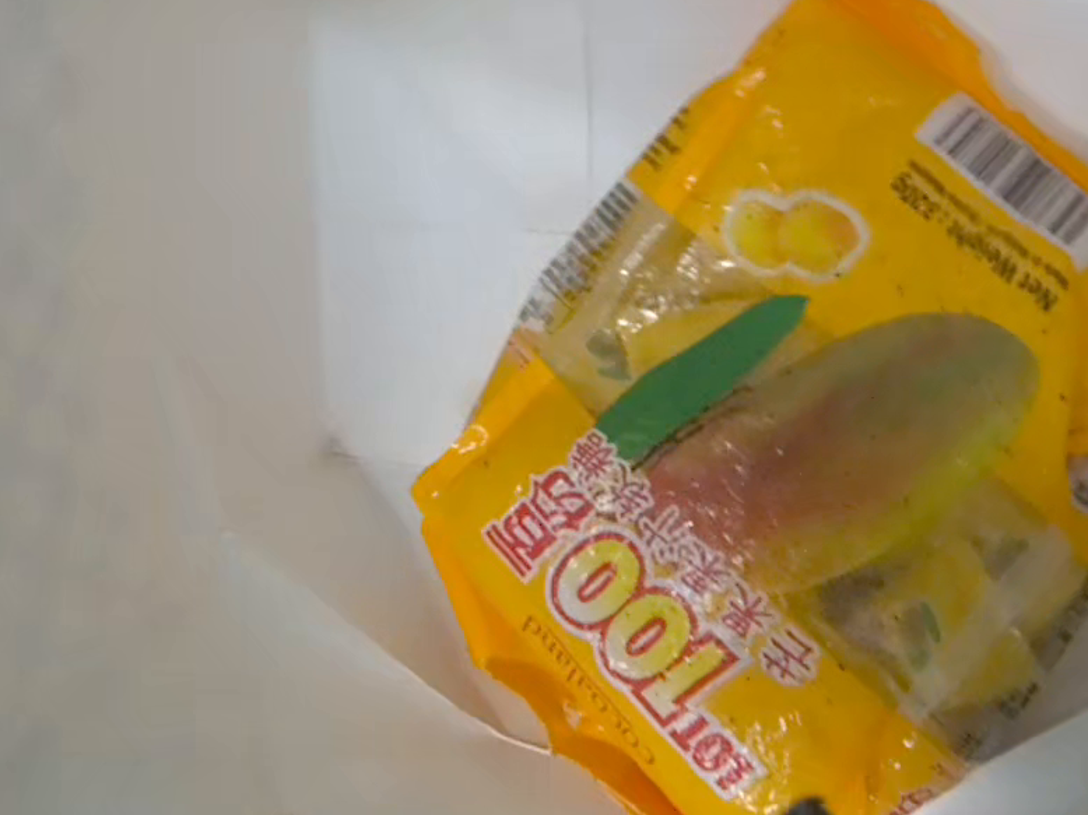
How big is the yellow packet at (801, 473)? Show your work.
Real size ≈ 17.9 cm
Edge pixels: (568, 757), (1066, 152)
Apparent size = √((1066 - 568)² + (757 - 152)²) = 784 px
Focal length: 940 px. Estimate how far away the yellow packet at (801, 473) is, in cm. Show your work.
Distance from the camera = focal length × real size / apparent size = 940 × 17.9 / 784 = 21.5 cm
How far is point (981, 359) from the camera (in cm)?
20.9
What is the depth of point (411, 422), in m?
0.308
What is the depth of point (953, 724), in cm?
20.5
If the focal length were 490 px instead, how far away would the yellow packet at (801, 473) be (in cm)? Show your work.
Distance from the camera = focal length × real size / apparent size = 490 × 17.9 / 784 = 11.2 cm
